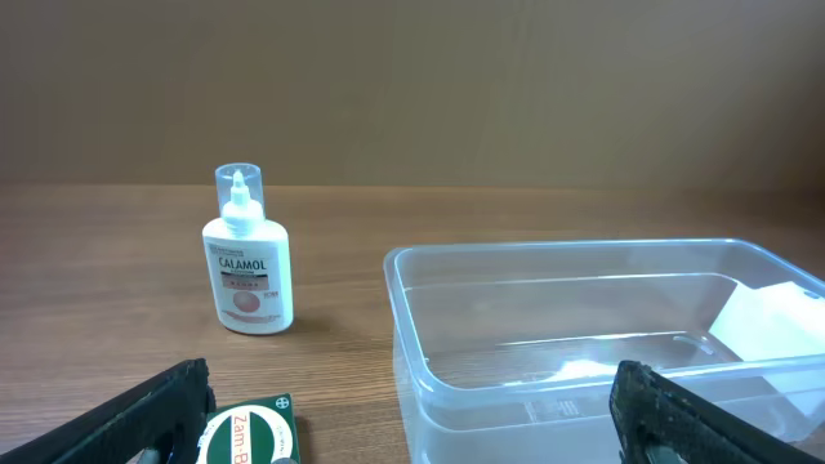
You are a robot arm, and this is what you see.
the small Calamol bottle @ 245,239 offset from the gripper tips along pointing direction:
8 inches
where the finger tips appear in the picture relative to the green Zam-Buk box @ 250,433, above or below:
above
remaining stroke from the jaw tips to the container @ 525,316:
8 inches
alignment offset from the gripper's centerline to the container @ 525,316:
right by 4 inches, down by 6 inches
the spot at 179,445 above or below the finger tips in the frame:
below
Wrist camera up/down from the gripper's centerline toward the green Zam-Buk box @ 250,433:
down
